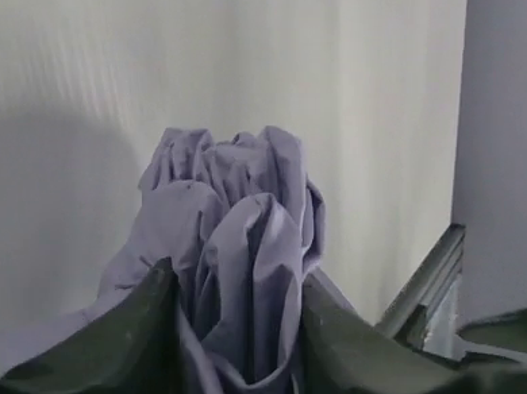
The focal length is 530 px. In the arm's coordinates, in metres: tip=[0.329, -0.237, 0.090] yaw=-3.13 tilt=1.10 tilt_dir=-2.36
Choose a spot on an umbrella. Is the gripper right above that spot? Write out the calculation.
Umbrella: at (242, 242)
Spot straight below the gripper: (59, 222)
Gap right in the image ≈ -0.021 m (measured in the arm's xy plane; from this camera angle, the point appears right of the landing spot)
Gap up in the image ≈ 0.014 m (measured in the arm's xy plane; from this camera angle, the point appears below the landing spot)
Image right, in the arm's axes = (cos(yaw), sin(yaw)) = (cos(-3.13), sin(-3.13)) = (-1.000, -0.012)
Image up, in the arm's axes = (-sin(yaw), cos(yaw)) = (0.012, -1.000)
Move = gap right × image right + gap up × image up = -0.021 × (-1.000, -0.012) + 0.014 × (0.012, -1.000) = (0.021, -0.014) m
New position = tip + move = (0.329, -0.237) + (0.021, -0.014) = (0.350, -0.251) m
Length of the move = √(0.021² + (-0.014)²) = 0.025 m
Lined up (within 0.02 m)? 0.025 ≥ 0.02, so no
